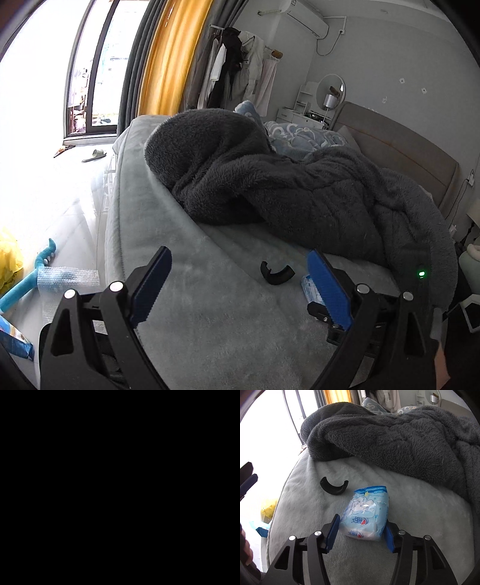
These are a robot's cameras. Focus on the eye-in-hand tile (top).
<question>What's the z-distance of the spot at pixel (309, 224) from the camera? I need it in centimeters. Roughly is fine.</question>
<answer>29 centimeters</answer>
<question>How far is it from the spot at pixel (157, 247) over to the slipper at (93, 155)? I need it in centimeters. Roughly is fine.</question>
<answer>157 centimeters</answer>
<question>Give me the depth of the slipper at (93, 155). I need it in centimeters. Roughly is fine.</question>
<answer>120 centimeters</answer>
